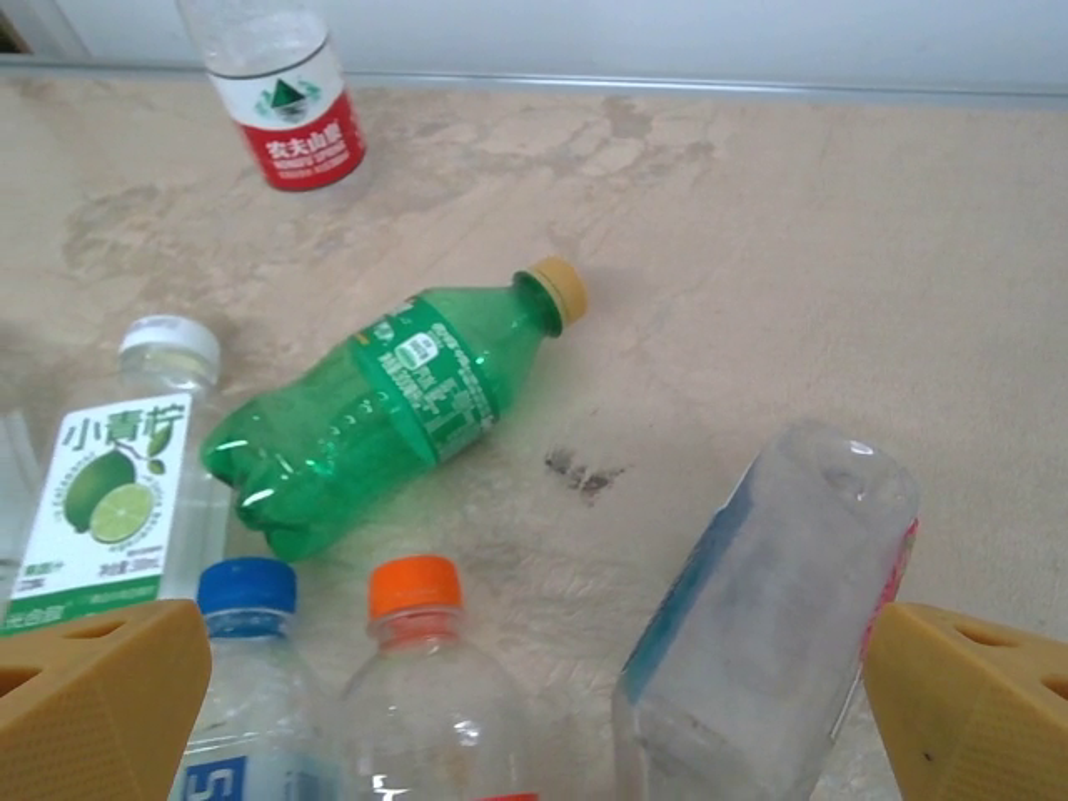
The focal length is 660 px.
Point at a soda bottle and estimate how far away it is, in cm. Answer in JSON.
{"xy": [436, 713], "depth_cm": 18.2}
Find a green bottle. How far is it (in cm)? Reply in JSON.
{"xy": [413, 387], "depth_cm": 23.4}
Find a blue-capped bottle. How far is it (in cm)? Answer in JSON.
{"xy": [261, 743], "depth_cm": 17.8}
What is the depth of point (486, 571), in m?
0.251
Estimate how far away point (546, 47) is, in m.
0.504
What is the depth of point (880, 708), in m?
0.090
